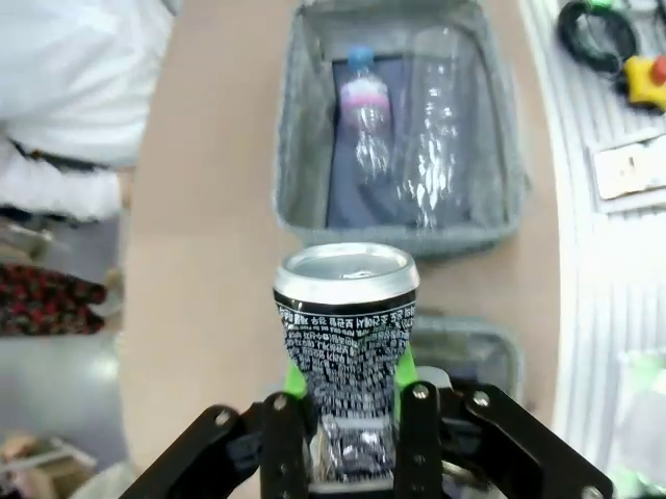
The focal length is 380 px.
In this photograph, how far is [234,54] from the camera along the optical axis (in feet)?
1.695

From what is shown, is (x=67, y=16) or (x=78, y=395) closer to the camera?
(x=67, y=16)

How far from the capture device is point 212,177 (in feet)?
1.640

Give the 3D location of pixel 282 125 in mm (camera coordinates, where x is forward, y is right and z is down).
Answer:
(329, -46, -120)

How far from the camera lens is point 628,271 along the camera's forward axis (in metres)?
0.439

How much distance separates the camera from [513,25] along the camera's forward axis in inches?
15.42

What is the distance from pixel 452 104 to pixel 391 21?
0.135 metres

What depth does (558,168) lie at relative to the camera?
1.619ft

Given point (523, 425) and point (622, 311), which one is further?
point (622, 311)

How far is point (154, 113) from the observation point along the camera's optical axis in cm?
55.4

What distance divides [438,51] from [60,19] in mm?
562

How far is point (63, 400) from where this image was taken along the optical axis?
5.618 ft

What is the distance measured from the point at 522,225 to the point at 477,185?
0.068 m

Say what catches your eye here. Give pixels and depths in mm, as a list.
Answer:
- can (347, 333): 107 mm

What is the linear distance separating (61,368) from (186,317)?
6.356ft

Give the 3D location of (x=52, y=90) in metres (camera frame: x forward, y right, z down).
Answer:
(0.424, -0.432, -0.255)

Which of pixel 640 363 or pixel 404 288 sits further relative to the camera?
pixel 640 363

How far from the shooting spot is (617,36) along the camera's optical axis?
455 millimetres
